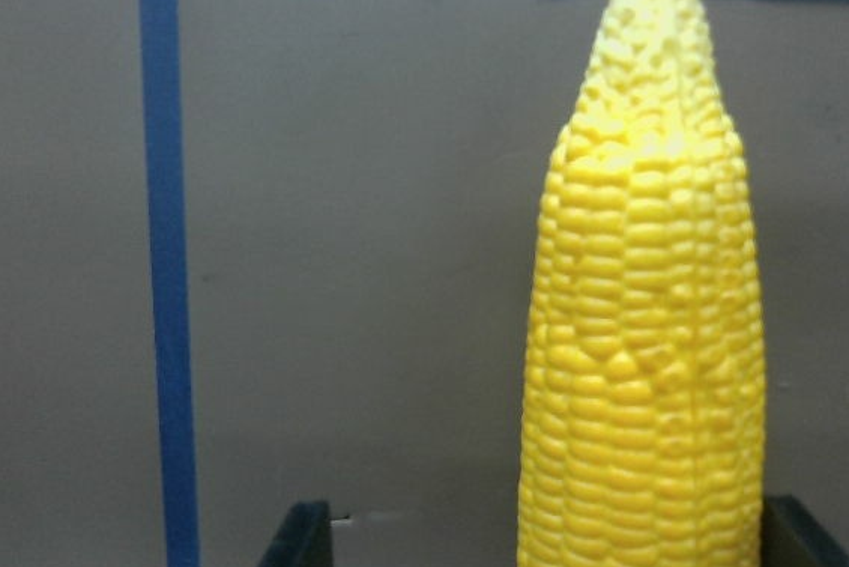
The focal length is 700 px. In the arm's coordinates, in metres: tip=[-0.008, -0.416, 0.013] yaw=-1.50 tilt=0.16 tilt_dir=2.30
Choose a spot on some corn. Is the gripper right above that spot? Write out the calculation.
Corn: pixel (645, 394)
Spot straight below the gripper: (537, 515)
Error right in the picture ≈ 0.020 m
Error up in the picture ≈ 0.043 m
Picture right, in the arm's axes = (cos(yaw), sin(yaw)) = (cos(-1.50), sin(-1.50)) = (0.071, -0.997)
Picture up, in the arm's axes = (-sin(yaw), cos(yaw)) = (0.997, 0.071)
Move = error right × picture right + error up × picture up = 0.020 × (0.071, -0.997) + 0.043 × (0.997, 0.071) = (0.044, -0.017) m
Goal = tip + move = (-0.008, -0.416) + (0.044, -0.017) = (0.036, -0.433) m
Distance to move = √(0.044² + (-0.017)²) = 0.047 m
Lined up (within 0.02 m)? 0.047 ≥ 0.02, so no
